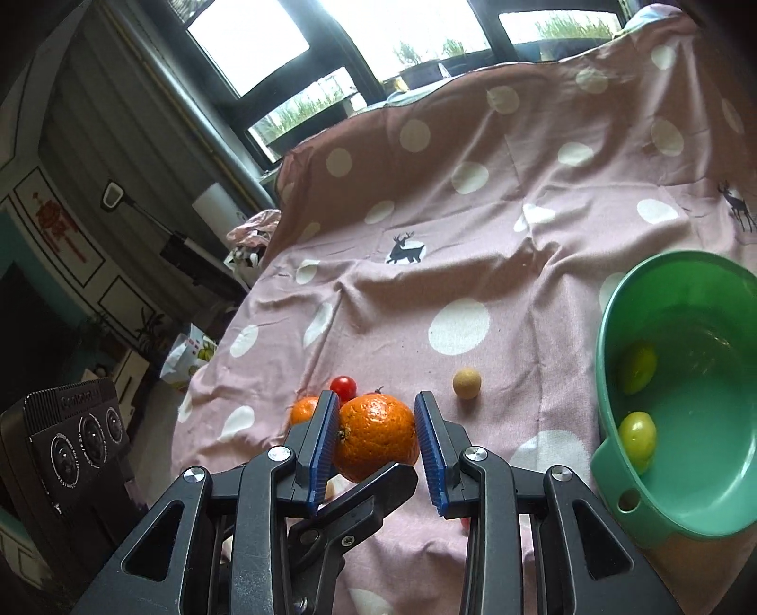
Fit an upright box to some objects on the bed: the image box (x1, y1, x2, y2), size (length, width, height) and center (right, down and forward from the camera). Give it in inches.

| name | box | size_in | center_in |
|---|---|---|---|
| small tan ball | [452, 368, 482, 400] | [0.9, 0.9, 0.9] | [3.1, 2.7, 9.4] |

